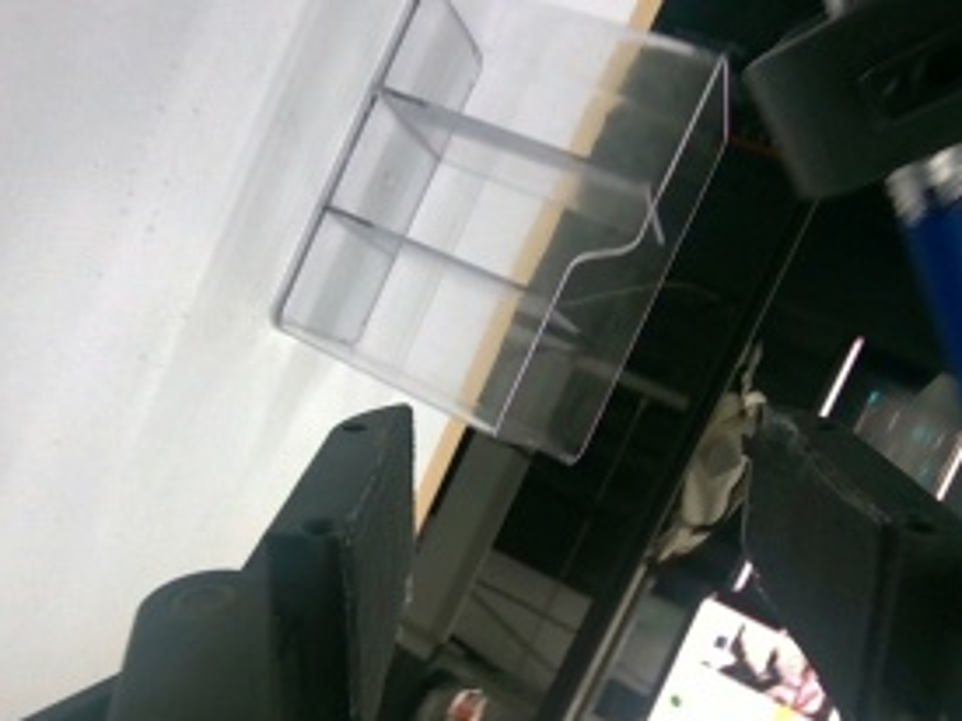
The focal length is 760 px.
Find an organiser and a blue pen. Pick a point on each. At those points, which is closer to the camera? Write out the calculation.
Organiser: at (533, 152), depth ≈ 22.3 cm
Blue pen: at (942, 211), depth ≈ 12.3 cm
Compare the depths: 12.3 < 22.3
Closer to the camera: blue pen
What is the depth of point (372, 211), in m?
0.238
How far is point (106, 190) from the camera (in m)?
0.173
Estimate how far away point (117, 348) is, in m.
0.195
